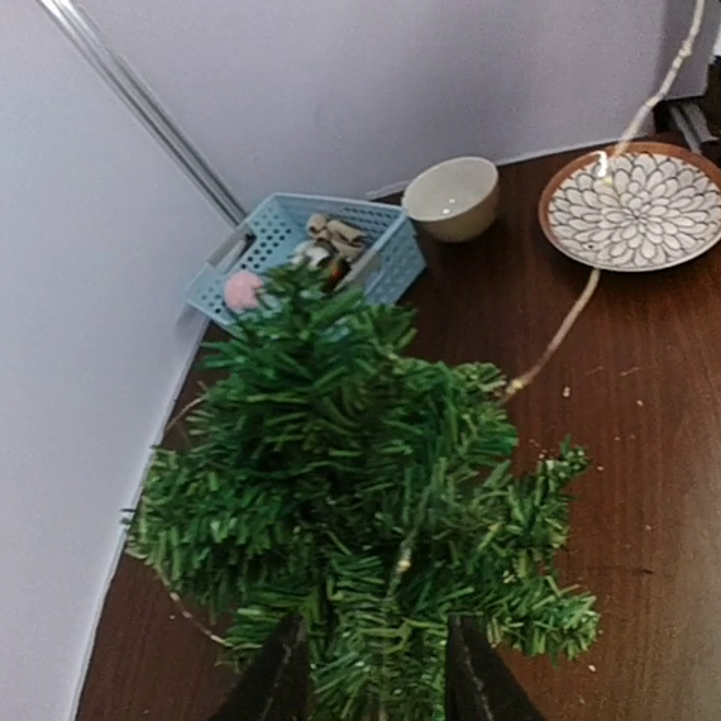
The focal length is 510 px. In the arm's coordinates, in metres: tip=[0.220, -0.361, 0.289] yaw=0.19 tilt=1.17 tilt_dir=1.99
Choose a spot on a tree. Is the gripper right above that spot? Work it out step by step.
Tree: at (344, 491)
Where the gripper would land: (569, 685)
Gap right in the image ~ -0.047 m
Gap up in the image ~ 0.071 m
Image right, in the arm's axes = (cos(yaw), sin(yaw)) = (cos(0.19), sin(0.19)) = (0.982, 0.189)
Image up, in the arm's axes = (-sin(yaw), cos(yaw)) = (-0.189, 0.982)
Move = gap right * image right + gap up * image up = -0.047 * (0.982, 0.189) + 0.071 * (-0.189, 0.982) = (-0.060, 0.061) m
Target = tip + move = (0.220, -0.361) + (-0.060, 0.061) = (0.160, -0.300) m
Length of the move = sqrt((-0.060)**2 + 0.061**2) = 0.086 m
Lined up (within 0.02 m)? 0.086 >= 0.02, so no
